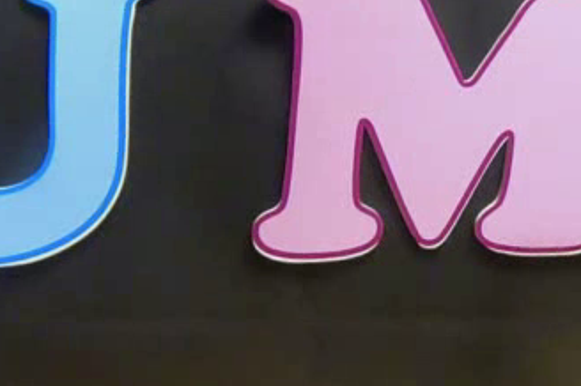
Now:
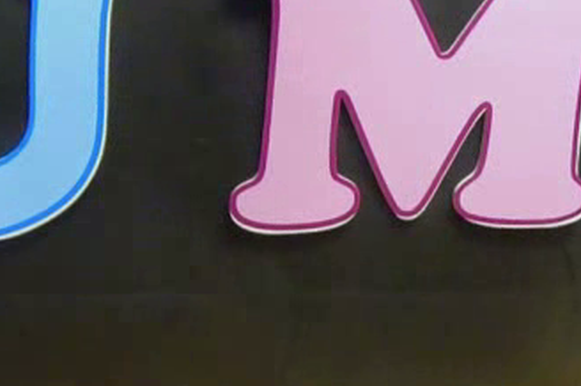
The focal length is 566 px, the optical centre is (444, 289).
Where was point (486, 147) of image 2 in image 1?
[508, 176]
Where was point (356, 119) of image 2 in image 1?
[380, 148]
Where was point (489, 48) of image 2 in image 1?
[511, 76]
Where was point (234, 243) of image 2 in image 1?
[257, 271]
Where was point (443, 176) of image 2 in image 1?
[466, 204]
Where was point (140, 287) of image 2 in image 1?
[161, 312]
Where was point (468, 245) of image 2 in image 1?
[489, 273]
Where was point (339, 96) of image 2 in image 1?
[362, 124]
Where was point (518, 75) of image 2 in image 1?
[540, 103]
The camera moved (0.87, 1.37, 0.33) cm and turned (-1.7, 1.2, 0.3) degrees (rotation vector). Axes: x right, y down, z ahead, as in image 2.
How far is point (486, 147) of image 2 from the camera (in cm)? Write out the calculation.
In image 1: (508, 176)
Lens distortion: too large to triangulate
Depth by eye ≈ 50.6 cm
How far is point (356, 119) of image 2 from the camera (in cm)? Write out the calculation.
In image 1: (380, 148)
Lens distortion: too large to triangulate
Depth by eye ≈ 46.2 cm
